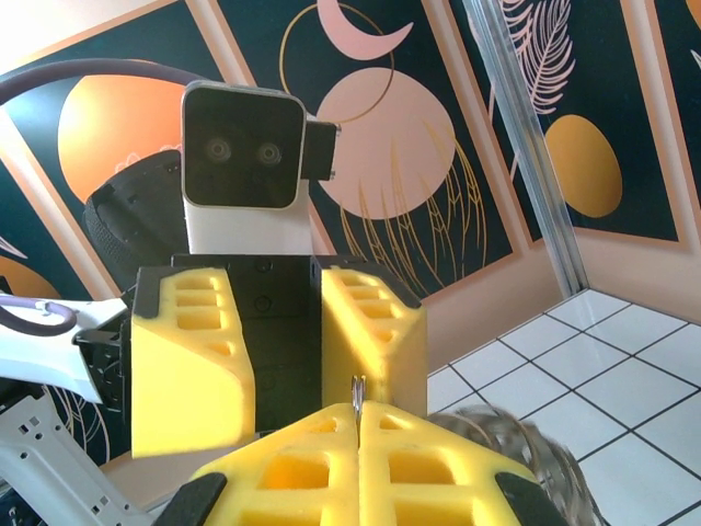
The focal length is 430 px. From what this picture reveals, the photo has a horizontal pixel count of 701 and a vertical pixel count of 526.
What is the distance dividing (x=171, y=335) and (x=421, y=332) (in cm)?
6.6

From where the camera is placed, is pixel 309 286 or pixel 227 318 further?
pixel 309 286

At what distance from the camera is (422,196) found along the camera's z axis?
30.54 inches

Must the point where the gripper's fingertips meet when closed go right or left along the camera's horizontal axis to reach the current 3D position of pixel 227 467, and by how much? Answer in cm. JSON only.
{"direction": "left", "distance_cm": 2.1}

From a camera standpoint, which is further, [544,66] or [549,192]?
[549,192]

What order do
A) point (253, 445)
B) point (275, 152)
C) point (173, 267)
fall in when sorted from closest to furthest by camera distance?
1. point (253, 445)
2. point (173, 267)
3. point (275, 152)

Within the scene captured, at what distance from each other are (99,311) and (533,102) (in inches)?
28.63

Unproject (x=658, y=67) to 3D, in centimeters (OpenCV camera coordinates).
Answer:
(36.5, -23.6, 50.7)

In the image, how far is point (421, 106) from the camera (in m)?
0.743

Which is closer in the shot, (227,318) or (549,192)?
(227,318)

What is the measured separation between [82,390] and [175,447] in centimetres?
22.8

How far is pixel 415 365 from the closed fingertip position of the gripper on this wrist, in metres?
0.029

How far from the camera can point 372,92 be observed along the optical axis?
0.723m

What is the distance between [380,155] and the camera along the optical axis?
0.748 metres

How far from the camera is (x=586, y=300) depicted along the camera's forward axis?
2.515 feet

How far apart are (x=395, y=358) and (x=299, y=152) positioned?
0.318 ft

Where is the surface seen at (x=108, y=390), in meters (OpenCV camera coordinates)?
(-0.146, 0.075, 0.260)

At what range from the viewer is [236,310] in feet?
0.377

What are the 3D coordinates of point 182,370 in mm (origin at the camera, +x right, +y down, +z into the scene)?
(-37, 22, 94)

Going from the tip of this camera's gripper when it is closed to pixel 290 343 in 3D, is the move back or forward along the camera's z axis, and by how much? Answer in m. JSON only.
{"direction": "forward", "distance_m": 0.077}

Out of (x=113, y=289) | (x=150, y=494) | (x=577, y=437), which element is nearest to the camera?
(x=577, y=437)

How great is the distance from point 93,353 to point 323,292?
0.192 m

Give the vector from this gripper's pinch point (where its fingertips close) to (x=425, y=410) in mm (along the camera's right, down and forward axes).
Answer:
(19, 6, 29)

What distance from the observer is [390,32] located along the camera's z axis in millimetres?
708

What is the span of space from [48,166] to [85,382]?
0.520m

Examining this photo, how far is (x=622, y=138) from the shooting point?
603 millimetres

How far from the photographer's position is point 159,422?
0.317 feet
